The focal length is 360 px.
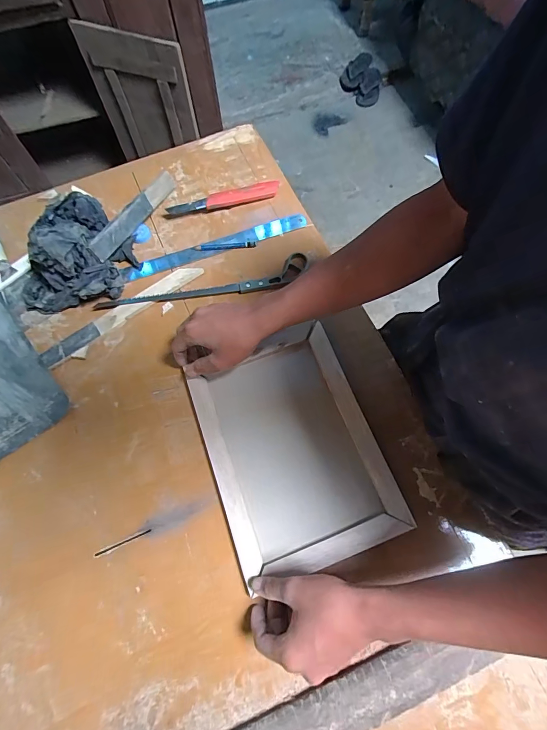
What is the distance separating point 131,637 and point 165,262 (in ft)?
1.637

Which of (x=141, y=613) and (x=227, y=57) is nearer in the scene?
(x=141, y=613)

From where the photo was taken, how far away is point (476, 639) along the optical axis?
280 mm

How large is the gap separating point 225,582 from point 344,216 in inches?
60.39

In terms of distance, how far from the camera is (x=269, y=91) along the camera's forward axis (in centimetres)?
184.8

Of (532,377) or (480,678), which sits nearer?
(532,377)

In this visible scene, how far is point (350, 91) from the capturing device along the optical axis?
1.845 meters

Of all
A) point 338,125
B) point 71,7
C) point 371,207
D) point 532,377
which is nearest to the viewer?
point 532,377

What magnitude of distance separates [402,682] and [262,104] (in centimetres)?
220.4

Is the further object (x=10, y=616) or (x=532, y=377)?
(x=10, y=616)

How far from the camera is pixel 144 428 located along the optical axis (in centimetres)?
48.2

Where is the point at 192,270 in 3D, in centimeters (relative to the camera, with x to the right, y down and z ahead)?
(-12.6, -14.8, 56.3)

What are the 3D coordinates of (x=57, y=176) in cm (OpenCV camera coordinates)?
(-79.3, -69.4, 132.2)

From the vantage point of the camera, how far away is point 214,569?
0.424 metres

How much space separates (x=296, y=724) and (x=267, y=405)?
0.330m

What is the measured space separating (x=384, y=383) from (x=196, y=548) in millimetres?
321

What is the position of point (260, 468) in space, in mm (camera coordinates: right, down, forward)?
(-16, 130, 452)

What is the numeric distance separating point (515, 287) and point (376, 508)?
11.88 inches

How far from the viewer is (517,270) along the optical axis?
23.4 cm

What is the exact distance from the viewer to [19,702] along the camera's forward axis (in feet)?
1.235

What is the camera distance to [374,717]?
361mm

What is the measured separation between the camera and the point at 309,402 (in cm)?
48.0

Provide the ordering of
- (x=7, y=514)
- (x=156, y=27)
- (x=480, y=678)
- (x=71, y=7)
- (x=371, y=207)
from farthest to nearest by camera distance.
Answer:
(x=371, y=207)
(x=156, y=27)
(x=71, y=7)
(x=7, y=514)
(x=480, y=678)
